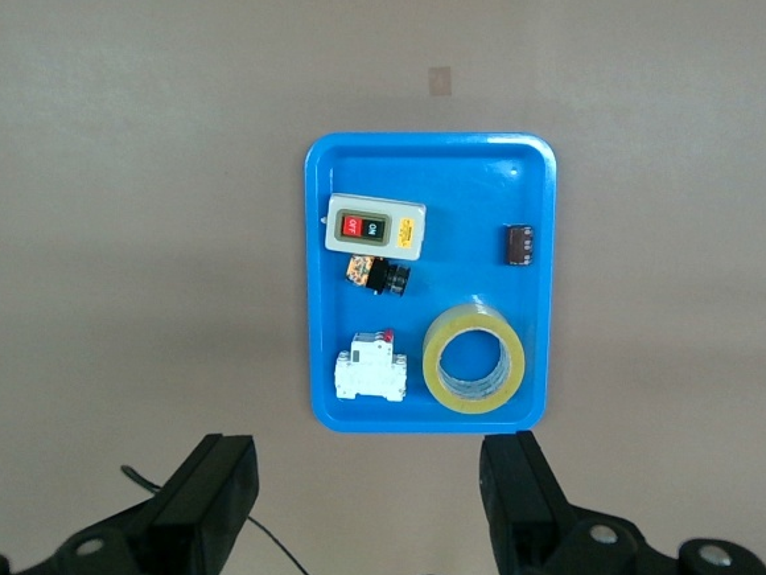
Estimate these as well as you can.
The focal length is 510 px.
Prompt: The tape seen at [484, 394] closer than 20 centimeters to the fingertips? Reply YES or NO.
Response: NO

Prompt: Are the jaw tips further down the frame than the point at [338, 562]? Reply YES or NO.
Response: NO

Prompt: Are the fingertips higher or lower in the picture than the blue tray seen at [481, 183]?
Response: lower

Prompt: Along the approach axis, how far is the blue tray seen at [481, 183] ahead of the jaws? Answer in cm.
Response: 41.1 centimeters

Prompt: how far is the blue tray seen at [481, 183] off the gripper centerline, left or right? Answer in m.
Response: 0.097 meters to the right

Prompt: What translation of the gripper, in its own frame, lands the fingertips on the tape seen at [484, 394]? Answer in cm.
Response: 10.0 centimeters to the right, 11.2 centimeters down, 39.1 centimeters forward

